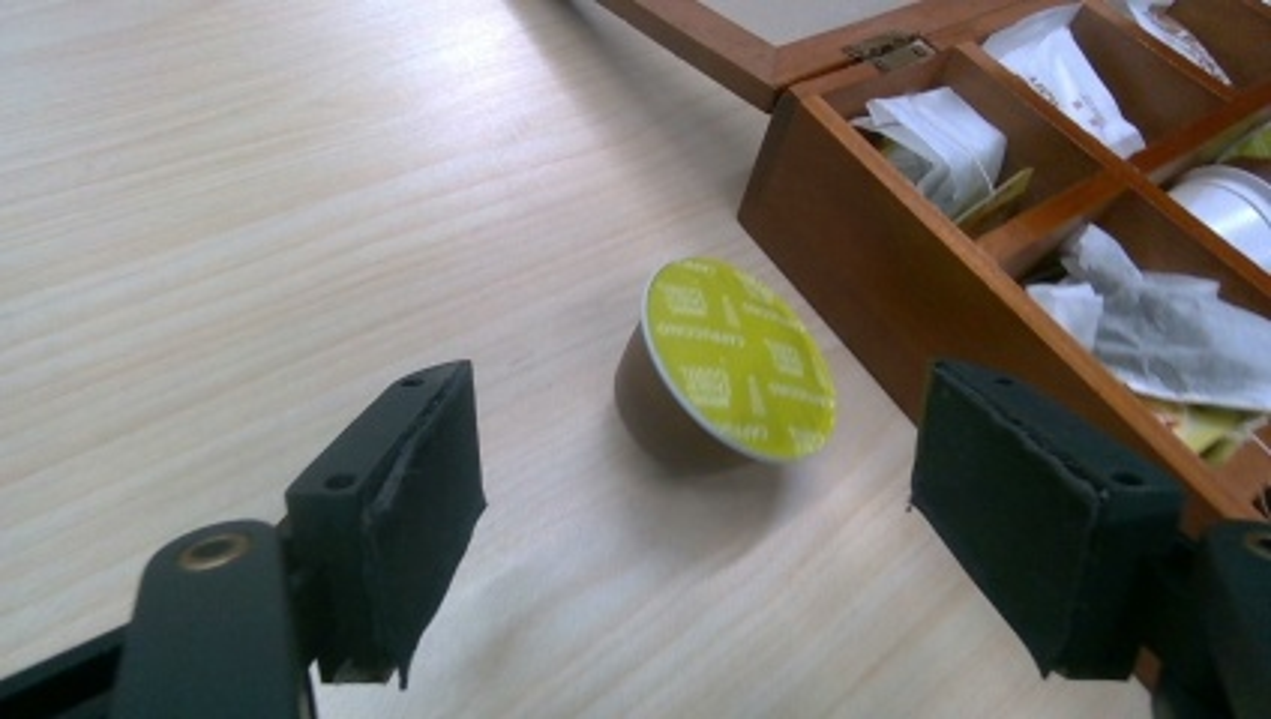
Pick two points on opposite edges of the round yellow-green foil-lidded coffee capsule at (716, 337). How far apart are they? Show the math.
True size ≈ 5.1 cm
Opposite edges: (655, 276), (823, 443)
Size in the image = √((823 − 655)² + (443 − 276)²) = 237 px
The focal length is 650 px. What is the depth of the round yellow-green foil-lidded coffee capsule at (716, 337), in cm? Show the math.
Depth = focal length × true size / size in the image = 650 × 5.1 / 237 = 14.0 cm
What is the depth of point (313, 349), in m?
0.17
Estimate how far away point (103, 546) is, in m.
0.14
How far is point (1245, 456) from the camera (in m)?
0.13
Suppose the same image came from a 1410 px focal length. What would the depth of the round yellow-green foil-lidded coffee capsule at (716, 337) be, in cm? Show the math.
Depth = focal length × true size / size in the image = 1410 × 5.1 / 237 = 30.3 cm
